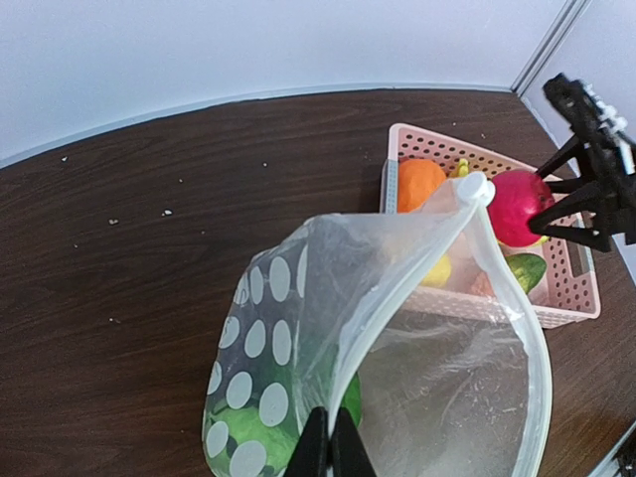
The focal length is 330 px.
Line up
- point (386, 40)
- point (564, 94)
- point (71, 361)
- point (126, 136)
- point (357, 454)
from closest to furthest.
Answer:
point (357, 454) < point (564, 94) < point (71, 361) < point (126, 136) < point (386, 40)

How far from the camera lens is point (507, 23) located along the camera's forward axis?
48.5 cm

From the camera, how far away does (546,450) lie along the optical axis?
1.013 feet

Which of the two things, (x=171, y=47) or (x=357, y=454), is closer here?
(x=357, y=454)

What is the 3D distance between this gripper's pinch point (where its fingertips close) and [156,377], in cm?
27.2

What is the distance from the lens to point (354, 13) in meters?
0.416

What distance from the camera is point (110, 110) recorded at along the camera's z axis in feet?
1.340

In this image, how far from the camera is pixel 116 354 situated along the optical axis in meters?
0.290

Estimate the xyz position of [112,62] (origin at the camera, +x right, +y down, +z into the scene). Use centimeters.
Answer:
(-29.4, -25.7, 34.6)

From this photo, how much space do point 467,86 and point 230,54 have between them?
1.577 ft

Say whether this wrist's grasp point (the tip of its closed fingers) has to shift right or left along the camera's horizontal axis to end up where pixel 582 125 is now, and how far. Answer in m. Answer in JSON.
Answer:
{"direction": "right", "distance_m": 0.193}

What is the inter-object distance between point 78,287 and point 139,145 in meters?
0.214

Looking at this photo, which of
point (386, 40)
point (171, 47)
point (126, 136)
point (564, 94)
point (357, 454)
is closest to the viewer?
point (357, 454)

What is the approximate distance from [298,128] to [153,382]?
0.376m

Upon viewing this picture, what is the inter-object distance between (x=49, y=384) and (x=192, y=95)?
441 mm

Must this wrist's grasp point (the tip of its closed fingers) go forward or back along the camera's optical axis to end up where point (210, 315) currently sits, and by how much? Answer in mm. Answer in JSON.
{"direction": "forward", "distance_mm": 234}

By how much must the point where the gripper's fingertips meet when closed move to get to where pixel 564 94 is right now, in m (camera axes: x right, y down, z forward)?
(0.176, -0.167, 0.093)

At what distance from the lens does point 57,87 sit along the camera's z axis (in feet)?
1.087

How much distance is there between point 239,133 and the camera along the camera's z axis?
0.439 metres

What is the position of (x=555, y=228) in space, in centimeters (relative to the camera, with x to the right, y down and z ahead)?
(20.4, -1.8, 25.0)

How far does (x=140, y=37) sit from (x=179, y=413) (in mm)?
458

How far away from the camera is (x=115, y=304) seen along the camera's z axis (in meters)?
0.311

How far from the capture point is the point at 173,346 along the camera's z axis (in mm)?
306

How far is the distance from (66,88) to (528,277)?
26.14 inches

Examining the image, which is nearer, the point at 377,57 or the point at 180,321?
the point at 180,321

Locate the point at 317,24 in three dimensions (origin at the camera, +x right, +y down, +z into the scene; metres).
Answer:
(-0.013, -0.330, 0.417)

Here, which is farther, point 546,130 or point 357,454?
point 546,130
